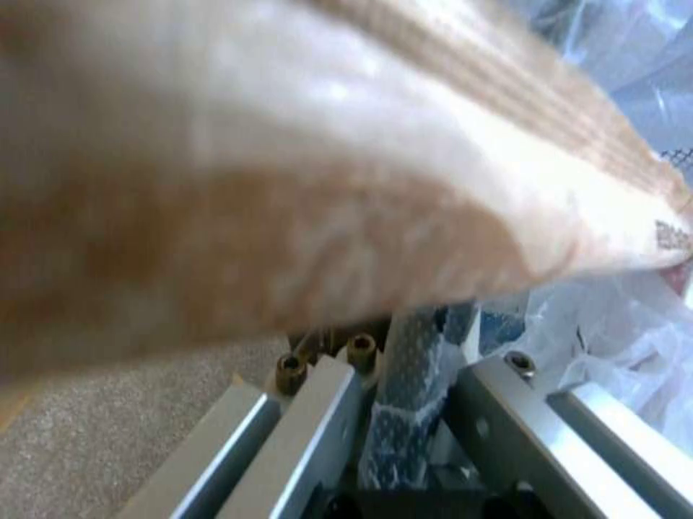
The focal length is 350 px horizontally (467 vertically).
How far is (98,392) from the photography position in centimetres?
34.1

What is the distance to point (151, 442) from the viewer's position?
34.2 cm

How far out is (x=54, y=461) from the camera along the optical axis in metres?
0.315

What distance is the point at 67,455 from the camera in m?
0.319

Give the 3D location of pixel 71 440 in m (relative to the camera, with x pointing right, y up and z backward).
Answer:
(-0.256, -0.125, -0.323)

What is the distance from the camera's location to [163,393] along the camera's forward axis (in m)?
0.358

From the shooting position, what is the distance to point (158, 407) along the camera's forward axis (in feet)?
1.159

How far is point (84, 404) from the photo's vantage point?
0.334 meters

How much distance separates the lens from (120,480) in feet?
1.064

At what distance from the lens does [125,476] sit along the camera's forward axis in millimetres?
327
